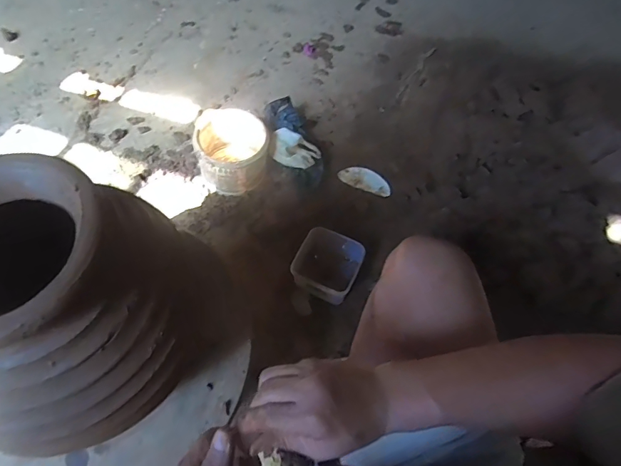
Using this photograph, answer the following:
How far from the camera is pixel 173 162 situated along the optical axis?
103.6cm

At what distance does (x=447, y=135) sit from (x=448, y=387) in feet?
2.78

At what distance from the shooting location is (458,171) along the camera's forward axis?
1.04 metres

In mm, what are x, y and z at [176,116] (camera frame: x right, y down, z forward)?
(-388, -337, 1118)

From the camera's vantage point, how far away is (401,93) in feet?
4.05

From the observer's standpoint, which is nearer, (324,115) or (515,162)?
(515,162)

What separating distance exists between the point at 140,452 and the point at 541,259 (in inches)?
31.45

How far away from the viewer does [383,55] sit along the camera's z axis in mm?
1261

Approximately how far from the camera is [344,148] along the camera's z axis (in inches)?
44.21

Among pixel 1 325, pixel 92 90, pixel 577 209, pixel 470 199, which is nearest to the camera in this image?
pixel 1 325

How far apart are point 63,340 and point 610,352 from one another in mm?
443

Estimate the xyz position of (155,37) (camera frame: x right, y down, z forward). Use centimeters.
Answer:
(-51.4, -64.9, 126.3)

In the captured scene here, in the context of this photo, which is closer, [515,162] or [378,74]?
[515,162]

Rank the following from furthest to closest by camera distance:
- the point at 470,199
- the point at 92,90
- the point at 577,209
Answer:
the point at 92,90 > the point at 470,199 > the point at 577,209

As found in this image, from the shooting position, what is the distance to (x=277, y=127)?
103.8 cm

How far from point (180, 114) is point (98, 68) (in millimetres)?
334

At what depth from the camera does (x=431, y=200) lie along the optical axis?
1.03m

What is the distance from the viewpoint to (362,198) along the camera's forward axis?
1.00 m

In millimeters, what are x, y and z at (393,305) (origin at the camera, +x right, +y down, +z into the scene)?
(105, 92, 548)

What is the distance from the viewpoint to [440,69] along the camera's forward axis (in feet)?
3.99

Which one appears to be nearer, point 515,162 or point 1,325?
point 1,325

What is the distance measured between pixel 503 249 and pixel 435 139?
0.36m

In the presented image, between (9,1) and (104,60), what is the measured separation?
0.47 meters
